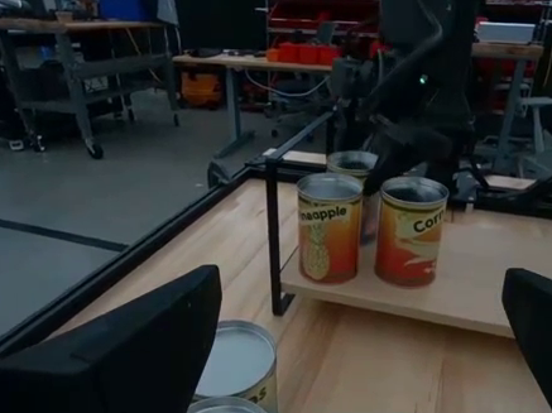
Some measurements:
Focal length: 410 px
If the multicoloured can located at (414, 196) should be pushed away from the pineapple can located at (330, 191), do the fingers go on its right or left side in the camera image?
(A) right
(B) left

(B) left

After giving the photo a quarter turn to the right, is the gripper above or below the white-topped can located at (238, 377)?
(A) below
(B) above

(A) below

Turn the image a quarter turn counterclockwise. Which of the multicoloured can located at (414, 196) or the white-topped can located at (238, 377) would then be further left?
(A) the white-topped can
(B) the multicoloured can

(B) the multicoloured can

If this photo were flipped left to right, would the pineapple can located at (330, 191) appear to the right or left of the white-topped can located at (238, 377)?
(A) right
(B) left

(B) left

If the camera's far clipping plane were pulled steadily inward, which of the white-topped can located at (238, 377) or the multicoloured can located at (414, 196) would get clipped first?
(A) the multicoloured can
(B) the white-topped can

(A) the multicoloured can

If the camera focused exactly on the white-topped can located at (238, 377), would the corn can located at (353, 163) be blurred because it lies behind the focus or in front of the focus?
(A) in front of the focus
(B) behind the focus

(B) behind the focus

